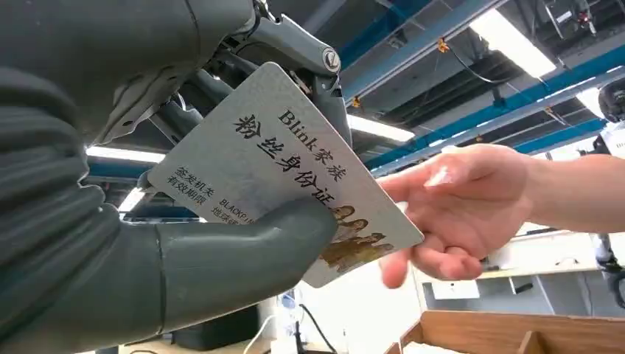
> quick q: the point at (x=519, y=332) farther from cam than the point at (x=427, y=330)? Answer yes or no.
No
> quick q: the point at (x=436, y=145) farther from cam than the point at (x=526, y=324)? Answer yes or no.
Yes
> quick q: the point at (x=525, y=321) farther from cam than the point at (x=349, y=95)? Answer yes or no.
No
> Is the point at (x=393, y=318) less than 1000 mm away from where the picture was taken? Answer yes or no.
Yes
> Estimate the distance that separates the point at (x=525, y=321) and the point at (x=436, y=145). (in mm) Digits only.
3916
